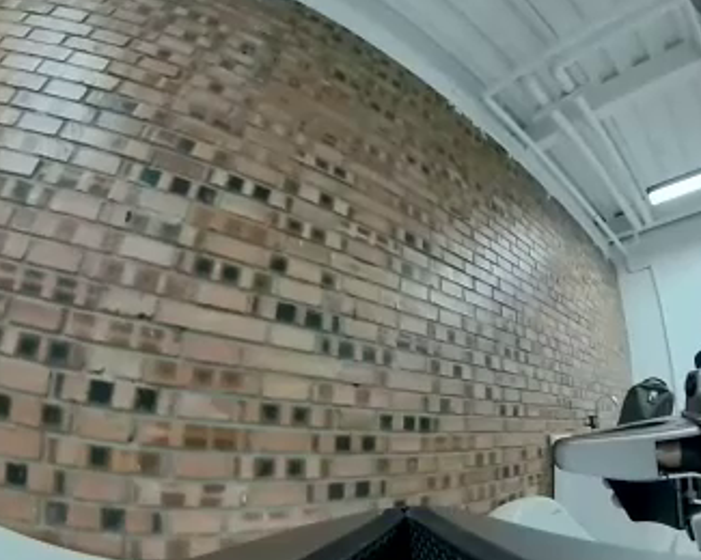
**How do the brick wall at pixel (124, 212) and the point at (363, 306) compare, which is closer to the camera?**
The brick wall at pixel (124, 212), I think.

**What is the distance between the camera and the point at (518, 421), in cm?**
I'd estimate 110.9 cm.

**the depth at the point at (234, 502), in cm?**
It's about 56.1 cm away.

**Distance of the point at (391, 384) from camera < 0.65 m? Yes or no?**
No

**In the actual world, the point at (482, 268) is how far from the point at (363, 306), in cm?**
They're about 62.8 cm apart.

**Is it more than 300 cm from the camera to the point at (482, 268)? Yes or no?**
No

